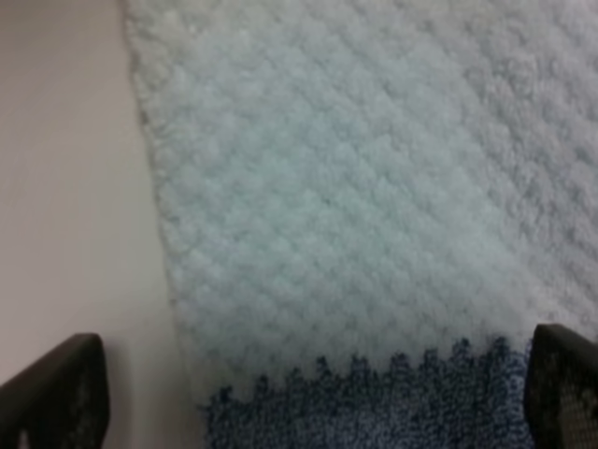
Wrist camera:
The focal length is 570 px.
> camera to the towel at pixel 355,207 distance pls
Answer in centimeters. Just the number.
12.2
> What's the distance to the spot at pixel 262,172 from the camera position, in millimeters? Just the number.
119
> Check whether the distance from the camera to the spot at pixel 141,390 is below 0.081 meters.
no
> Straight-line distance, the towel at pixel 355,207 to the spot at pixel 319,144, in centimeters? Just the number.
1.6
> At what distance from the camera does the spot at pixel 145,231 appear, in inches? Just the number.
5.1
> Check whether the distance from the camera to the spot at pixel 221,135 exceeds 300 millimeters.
no
